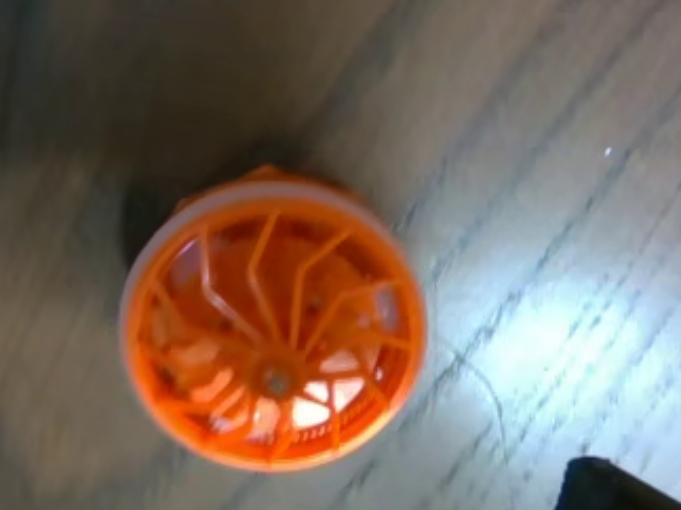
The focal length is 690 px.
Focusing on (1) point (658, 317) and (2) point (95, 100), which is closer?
(2) point (95, 100)

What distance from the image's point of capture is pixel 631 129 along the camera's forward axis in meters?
0.133

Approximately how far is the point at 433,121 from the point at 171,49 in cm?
4.9

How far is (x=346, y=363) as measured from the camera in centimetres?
11.4

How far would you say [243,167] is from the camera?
0.126 metres

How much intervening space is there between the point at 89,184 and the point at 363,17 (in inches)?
2.29

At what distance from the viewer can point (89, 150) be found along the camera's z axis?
122 mm

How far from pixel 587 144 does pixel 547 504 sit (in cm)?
7.9

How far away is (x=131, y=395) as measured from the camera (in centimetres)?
13.8

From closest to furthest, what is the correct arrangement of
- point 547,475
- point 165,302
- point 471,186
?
point 165,302 → point 471,186 → point 547,475

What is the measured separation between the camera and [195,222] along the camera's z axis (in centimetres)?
10.6

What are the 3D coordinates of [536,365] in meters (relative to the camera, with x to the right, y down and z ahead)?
(0.039, 0.022, 0.146)

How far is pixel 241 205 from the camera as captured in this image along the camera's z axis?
106 millimetres

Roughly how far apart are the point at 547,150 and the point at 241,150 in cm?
5.6

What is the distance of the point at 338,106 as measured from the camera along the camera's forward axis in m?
0.125

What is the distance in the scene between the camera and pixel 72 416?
13.8 centimetres

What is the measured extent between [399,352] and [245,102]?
0.052 metres

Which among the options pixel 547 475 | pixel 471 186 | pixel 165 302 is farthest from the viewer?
pixel 547 475

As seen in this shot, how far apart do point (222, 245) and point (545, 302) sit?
2.70 inches

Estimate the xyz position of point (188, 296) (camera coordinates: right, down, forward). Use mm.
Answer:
(-25, 7, 109)

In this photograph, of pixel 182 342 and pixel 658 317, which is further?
pixel 658 317

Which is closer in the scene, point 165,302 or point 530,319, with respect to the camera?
point 165,302

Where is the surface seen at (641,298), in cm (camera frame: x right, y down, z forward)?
(5.8, 0.8, 14.4)
